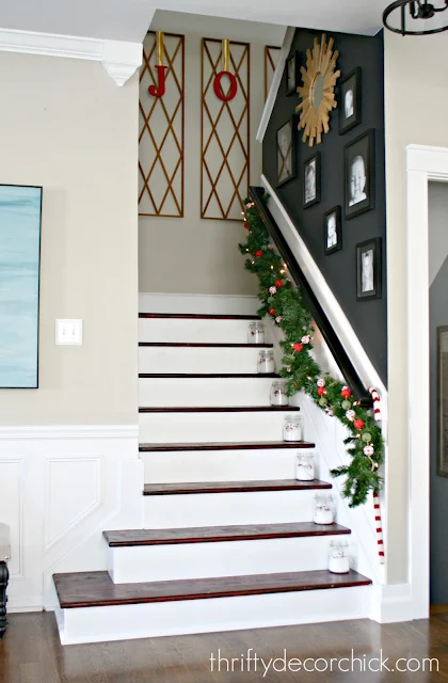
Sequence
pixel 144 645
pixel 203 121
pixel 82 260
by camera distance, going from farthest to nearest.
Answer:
1. pixel 203 121
2. pixel 82 260
3. pixel 144 645

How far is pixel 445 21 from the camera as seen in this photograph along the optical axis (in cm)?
335

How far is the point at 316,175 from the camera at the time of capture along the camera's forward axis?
4.15 meters

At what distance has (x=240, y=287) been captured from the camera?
18.6 ft

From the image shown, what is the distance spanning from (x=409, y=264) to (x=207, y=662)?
1.87 metres

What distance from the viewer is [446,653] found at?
2906mm

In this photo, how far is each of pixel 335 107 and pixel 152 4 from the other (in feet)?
3.74

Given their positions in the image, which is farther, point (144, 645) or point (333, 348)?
point (333, 348)

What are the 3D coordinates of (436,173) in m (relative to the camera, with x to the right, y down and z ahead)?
(0.97, -0.77, 3.48)

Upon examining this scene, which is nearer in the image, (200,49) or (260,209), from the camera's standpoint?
(260,209)

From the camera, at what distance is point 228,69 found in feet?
18.9

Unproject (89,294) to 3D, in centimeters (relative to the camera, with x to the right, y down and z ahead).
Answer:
(-63, -22, 358)

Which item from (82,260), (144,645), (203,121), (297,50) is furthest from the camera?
(203,121)

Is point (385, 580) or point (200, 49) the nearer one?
point (385, 580)

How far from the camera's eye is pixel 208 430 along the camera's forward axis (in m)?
4.02

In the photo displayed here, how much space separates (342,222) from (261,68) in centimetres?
254

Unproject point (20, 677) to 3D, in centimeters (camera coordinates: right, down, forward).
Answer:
(-71, 117, 266)

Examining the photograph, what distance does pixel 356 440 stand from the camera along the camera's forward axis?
3383mm

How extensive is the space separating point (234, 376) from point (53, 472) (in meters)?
1.23

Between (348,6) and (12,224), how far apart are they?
1.76 metres

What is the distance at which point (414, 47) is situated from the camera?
3.47 metres

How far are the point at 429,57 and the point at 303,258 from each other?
126 centimetres

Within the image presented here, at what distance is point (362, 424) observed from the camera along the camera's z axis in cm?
333
